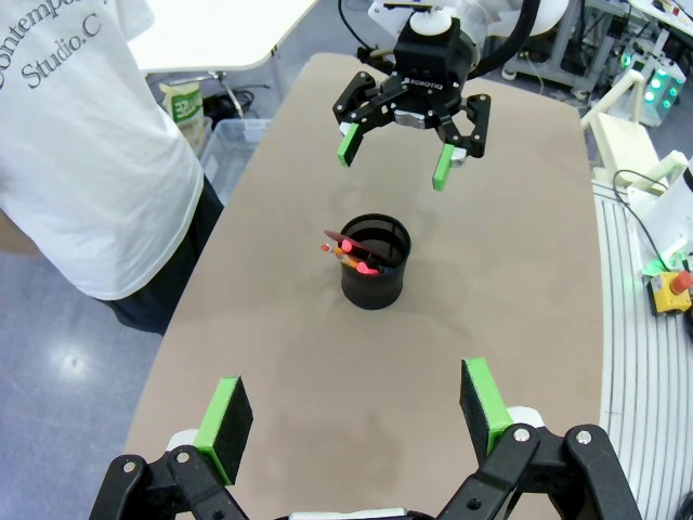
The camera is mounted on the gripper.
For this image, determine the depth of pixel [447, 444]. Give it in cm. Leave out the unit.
42.5
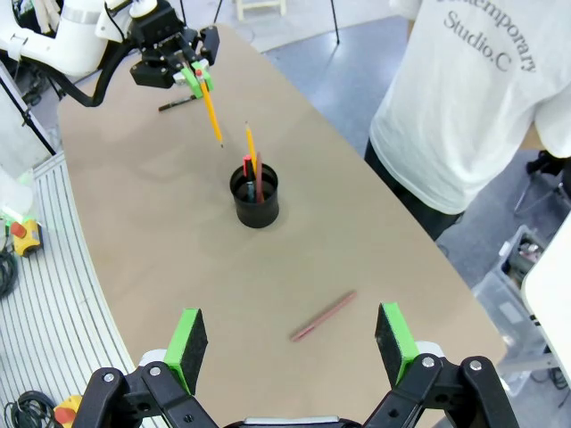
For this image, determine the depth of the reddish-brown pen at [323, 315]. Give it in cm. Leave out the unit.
53.4
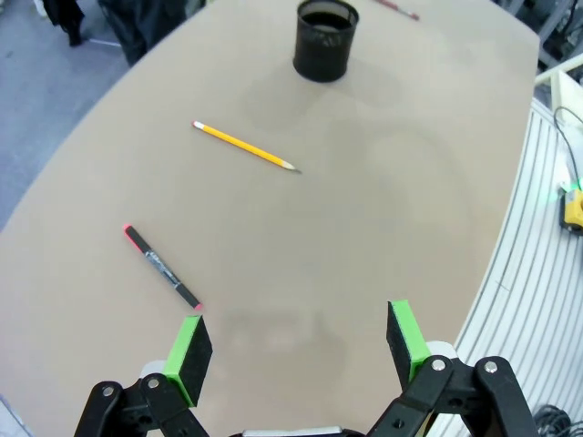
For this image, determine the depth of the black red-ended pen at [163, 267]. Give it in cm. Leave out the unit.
35.2
